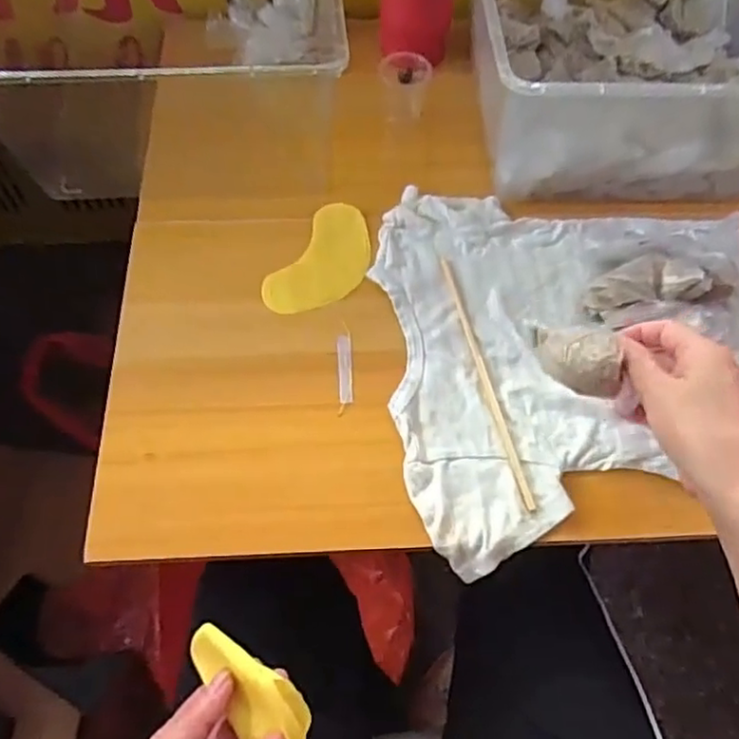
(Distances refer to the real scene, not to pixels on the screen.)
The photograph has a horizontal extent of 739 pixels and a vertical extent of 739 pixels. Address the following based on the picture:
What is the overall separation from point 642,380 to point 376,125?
0.372 metres

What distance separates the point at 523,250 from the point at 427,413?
0.616 ft

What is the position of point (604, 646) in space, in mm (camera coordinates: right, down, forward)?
(187, 220, 511)

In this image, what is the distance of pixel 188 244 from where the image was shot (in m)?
0.529

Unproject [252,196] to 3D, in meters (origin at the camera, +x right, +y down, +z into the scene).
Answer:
(-0.104, -0.154, 0.571)

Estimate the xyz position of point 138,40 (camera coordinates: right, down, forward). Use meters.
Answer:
(-0.271, -0.385, 0.753)

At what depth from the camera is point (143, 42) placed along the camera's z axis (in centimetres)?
75.4

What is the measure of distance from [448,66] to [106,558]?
577mm

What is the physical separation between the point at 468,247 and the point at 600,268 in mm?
114

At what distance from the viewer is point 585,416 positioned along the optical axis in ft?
1.634

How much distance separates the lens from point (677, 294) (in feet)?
1.663

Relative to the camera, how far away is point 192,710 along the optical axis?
359 millimetres

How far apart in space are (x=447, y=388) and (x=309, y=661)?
242 millimetres

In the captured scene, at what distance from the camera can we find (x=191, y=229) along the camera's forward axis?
534 millimetres

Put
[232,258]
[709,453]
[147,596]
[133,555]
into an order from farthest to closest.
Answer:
[147,596]
[232,258]
[133,555]
[709,453]

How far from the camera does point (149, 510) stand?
1.531ft

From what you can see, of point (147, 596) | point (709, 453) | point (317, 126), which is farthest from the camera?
point (147, 596)

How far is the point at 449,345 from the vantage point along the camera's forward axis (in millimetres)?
523

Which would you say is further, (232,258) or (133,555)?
(232,258)

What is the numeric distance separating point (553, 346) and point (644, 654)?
645mm

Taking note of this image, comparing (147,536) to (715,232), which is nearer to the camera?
(147,536)

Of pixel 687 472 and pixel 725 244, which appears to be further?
pixel 725 244

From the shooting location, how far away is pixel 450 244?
57.3 cm
